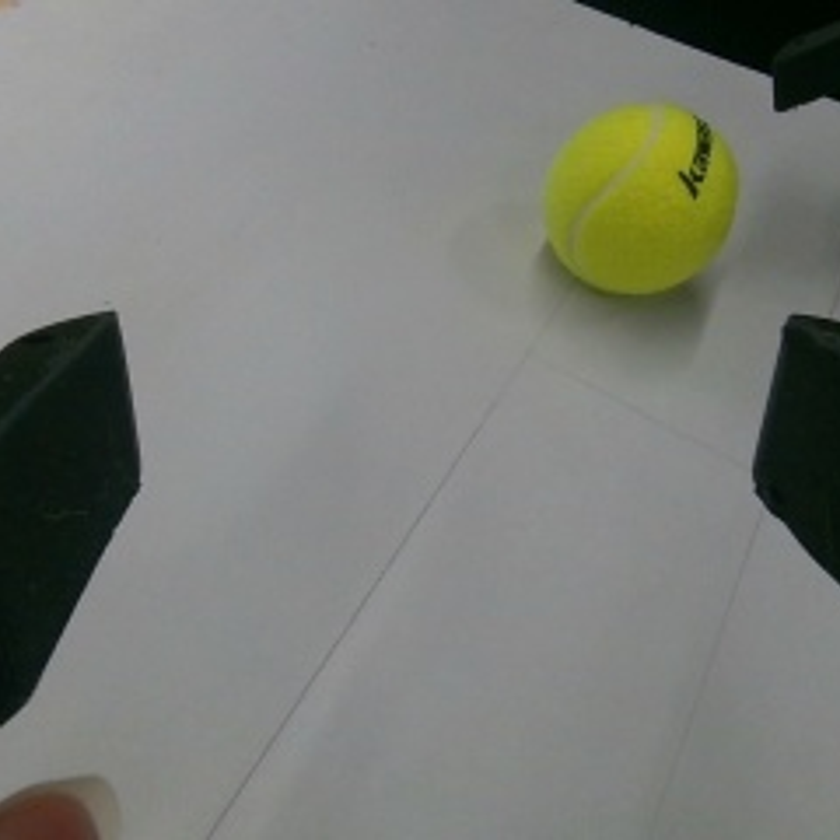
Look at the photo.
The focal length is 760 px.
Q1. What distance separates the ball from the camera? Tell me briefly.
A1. Relative to the camera, the ball sits at a depth of 24.5 cm.

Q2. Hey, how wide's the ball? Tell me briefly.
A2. The estimated width of the ball is 6.3 cm.

